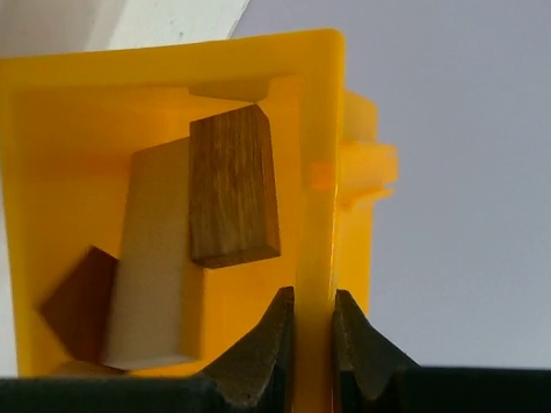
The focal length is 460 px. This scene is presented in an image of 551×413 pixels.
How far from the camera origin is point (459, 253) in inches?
20.60

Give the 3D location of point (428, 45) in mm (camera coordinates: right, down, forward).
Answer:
(161, -168, 472)

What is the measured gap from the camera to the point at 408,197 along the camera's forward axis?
1.702 ft

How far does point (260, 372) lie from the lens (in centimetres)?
7.6

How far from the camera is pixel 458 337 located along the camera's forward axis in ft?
1.82

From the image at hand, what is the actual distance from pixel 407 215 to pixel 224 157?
0.41 metres

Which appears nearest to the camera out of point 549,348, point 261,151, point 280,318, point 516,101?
point 280,318

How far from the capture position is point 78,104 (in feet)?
0.56

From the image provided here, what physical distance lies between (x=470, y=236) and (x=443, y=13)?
24.5 cm

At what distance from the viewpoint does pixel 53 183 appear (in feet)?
0.55

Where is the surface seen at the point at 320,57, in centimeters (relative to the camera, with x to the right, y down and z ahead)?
(1.2, -3.8, 11.9)

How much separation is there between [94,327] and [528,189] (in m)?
0.47

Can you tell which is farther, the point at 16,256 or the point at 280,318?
the point at 16,256

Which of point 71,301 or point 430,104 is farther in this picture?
point 430,104

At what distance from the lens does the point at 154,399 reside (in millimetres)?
34

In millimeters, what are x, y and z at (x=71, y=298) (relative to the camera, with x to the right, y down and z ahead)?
(-74, 34, 172)

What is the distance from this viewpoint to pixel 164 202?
0.566 feet

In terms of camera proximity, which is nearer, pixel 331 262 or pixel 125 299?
pixel 331 262

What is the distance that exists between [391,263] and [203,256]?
0.43 m

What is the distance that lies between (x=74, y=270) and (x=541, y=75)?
1.568ft

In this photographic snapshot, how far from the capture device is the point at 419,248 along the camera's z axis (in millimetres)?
532

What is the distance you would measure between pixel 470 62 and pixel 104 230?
42.3cm

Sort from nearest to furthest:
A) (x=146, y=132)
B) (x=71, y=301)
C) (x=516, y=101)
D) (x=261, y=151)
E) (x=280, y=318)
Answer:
(x=280, y=318), (x=261, y=151), (x=71, y=301), (x=146, y=132), (x=516, y=101)
